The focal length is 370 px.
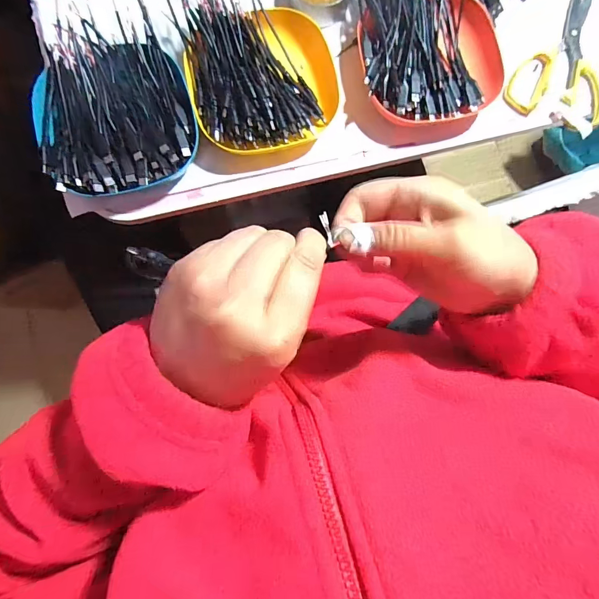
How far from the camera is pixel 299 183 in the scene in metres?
0.375

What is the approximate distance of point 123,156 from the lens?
333 millimetres

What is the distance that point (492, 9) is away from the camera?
38.4 cm

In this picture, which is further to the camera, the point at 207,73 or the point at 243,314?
the point at 207,73

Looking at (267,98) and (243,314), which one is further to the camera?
(267,98)

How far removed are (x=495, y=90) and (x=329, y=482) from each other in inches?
15.19

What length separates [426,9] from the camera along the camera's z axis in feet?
1.143

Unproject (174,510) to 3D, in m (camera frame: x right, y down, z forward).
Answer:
(-0.063, 0.107, 0.196)

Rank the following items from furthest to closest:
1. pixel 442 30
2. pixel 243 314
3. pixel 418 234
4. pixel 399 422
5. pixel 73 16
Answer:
pixel 442 30
pixel 73 16
pixel 399 422
pixel 418 234
pixel 243 314

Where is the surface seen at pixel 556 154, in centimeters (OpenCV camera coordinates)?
(52.5, -29.6, 74.0)

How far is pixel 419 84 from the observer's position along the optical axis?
340mm

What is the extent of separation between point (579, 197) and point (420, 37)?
26.9 centimetres

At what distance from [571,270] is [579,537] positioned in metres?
0.129

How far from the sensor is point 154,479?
173 mm

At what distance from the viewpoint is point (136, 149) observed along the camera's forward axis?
1.090 ft

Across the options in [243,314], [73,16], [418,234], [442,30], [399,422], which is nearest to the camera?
[243,314]

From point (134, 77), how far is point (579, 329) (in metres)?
0.409

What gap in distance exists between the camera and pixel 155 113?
348 mm

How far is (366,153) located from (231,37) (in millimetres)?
166

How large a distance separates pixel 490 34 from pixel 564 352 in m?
0.332

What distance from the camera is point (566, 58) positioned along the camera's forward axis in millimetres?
387

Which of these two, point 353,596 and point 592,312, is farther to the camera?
point 592,312

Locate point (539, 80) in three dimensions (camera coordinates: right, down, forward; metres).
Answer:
(0.258, -0.235, 0.386)
